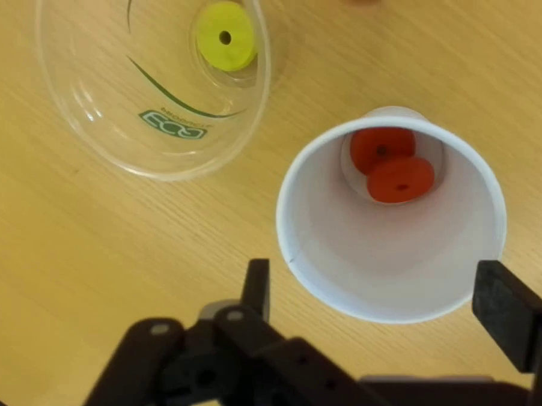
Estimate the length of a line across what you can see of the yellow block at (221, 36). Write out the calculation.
True size ≈ 3.5 cm
Opposite edges: (195, 39), (254, 34)
Size in the image = √((254 - 195)² + (39 - 34)²) = 59 px
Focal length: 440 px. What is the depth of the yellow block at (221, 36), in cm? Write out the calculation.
Depth = focal length × true size / size in the image = 440 × 3.5 / 59 = 26.1 cm
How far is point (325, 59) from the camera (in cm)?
25.7
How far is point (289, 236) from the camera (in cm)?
18.8
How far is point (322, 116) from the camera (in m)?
0.27
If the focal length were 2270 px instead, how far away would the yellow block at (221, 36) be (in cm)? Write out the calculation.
Depth = focal length × true size / size in the image = 2270 × 3.5 / 59 = 134.7 cm
